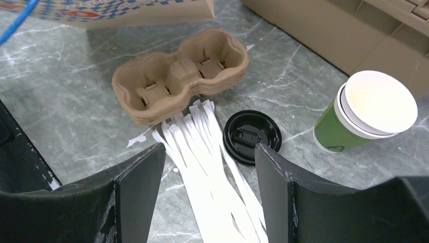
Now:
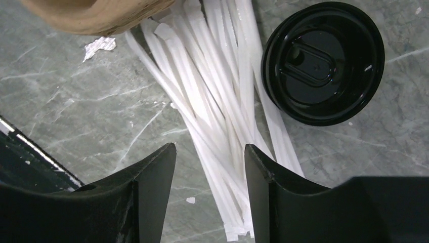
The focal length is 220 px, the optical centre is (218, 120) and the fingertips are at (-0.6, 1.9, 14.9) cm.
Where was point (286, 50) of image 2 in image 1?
[233, 131]
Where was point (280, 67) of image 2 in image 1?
[231, 138]
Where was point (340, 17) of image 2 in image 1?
[253, 115]
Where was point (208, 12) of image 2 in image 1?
[195, 121]
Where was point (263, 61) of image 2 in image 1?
[223, 137]
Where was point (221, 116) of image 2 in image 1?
[204, 174]
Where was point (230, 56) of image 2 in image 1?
[207, 140]
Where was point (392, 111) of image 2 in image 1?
[304, 164]
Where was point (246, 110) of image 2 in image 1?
[219, 168]
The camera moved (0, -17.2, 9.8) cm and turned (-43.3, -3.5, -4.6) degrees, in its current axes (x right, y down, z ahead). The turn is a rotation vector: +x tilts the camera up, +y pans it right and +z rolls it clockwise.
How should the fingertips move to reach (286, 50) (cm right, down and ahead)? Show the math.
In image 1: (233, 131)
Lens distortion: small
Corrected for the turn = (233, 131) rotated by (43.3, 3.5, 4.6) degrees = (261, -65)
Disparity in y = -65 − 50 = -115 px
Pixels from centre = -65 − 120 = -185 px
Depth = (focal length × move down − pixels from centre × move ahead) / disparity = (220 × (-17.2) − (-185) × 9.8) / (-115) = (-3784 − (-1813)) / (-115) = -1971 / (-115) = 17.1 cm
Right of the camera = (x − centre x) × depth / focal length = (286 − 218) × 17.1 / 220 = 5.3 cm
Down from the camera = (y − centre y) × depth / focal length = (50 − 120) × 17.1 / 220 = -5.4 cm
Offset = (right, down, depth) − fingertips = (5.3, -5.4, 17.1) − (-0.6, 1.9, 14.9) = (5.9, -7.3, 2.2) cm
If I closed now, would that point be between the fingertips? no
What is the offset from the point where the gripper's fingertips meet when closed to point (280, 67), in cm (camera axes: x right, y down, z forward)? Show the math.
In image 1: (231, 138)
Lens distortion: small
Corrected for the turn = (231, 138) rotated by (43.3, 3.5, 4.6) degrees = (257, -54)
Disparity in y = -54 − 67 = -121 px
Pixels from centre = -54 − 120 = -174 px
Depth = (focal length × move down − pixels from centre × move ahead) / disparity = (220 × (-17.2) − (-174) × 9.8) / (-121) = (-3784 − (-1705.2)) / (-121) = -2078.8 / (-121) = 17.2 cm
Right of the camera = (x − centre x) × depth / focal length = (280 − 218) × 17.2 / 220 = 4.8 cm
Down from the camera = (y − centre y) × depth / focal length = (67 − 120) × 17.2 / 220 = -4.1 cm
Offset = (right, down, depth) − fingertips = (4.8, -4.1, 17.2) − (-0.6, 1.9, 14.9) = (5.4, -6.0, 2.3) cm
If I closed now, would that point be between the fingertips? no
